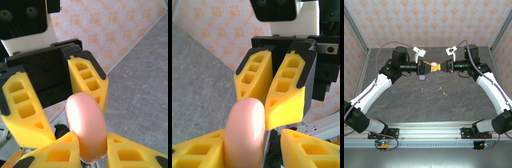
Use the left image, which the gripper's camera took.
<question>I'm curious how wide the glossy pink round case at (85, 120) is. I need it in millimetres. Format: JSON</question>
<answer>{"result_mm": 19}</answer>
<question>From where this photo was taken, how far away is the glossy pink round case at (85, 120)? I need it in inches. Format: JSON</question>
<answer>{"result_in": 3.3}</answer>
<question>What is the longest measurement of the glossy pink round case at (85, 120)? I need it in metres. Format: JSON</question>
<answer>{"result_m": 0.044}</answer>
